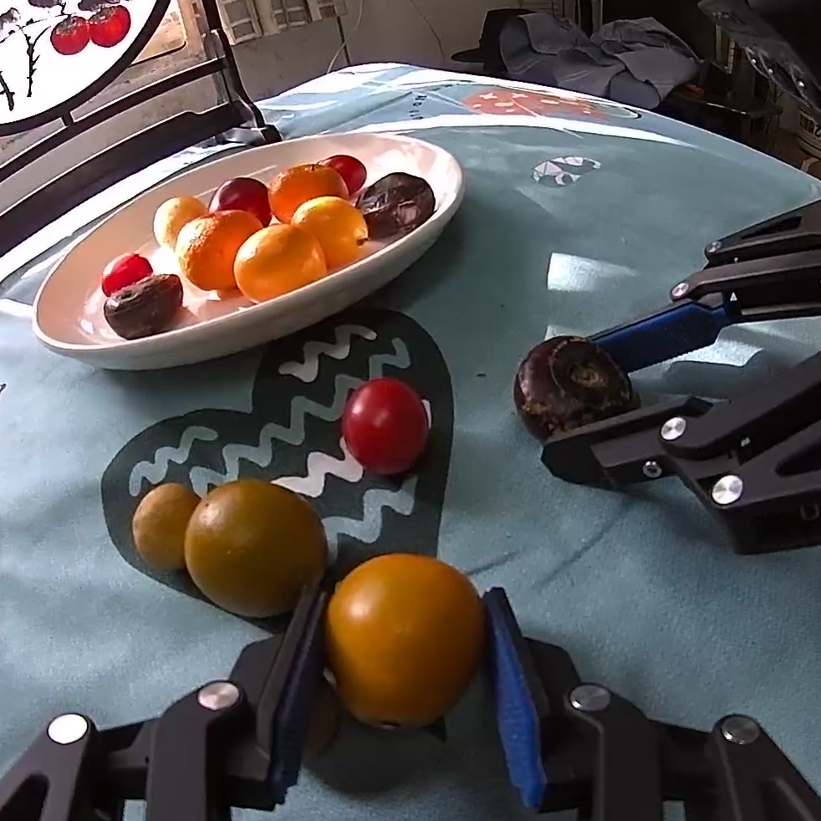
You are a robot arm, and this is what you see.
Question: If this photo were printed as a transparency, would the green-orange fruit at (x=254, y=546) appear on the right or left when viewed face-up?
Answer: left

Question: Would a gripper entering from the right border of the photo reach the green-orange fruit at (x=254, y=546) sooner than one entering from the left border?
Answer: no

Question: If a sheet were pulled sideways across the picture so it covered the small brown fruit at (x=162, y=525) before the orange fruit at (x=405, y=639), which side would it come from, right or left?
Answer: left

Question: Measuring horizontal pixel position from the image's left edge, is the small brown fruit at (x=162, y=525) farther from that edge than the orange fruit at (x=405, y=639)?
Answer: no

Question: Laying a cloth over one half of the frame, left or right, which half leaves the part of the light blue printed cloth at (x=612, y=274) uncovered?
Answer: left

